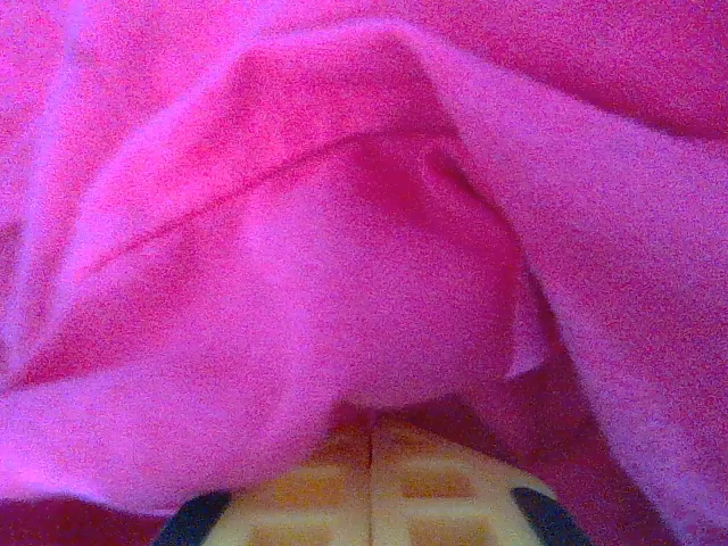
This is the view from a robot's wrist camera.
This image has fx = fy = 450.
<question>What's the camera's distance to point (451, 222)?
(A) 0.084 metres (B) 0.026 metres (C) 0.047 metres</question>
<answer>(A) 0.084 metres</answer>
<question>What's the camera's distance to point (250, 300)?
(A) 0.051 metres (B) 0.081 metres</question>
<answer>(B) 0.081 metres</answer>
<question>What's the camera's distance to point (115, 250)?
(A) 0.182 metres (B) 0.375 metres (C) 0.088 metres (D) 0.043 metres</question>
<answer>(C) 0.088 metres</answer>
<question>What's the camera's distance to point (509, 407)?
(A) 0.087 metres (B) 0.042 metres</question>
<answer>(A) 0.087 metres</answer>
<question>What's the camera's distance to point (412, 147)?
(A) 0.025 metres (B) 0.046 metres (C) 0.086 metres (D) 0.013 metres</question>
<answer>(C) 0.086 metres</answer>
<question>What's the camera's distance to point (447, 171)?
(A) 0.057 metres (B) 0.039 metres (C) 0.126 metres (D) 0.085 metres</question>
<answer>(D) 0.085 metres</answer>
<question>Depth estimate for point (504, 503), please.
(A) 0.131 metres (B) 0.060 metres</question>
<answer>(B) 0.060 metres</answer>
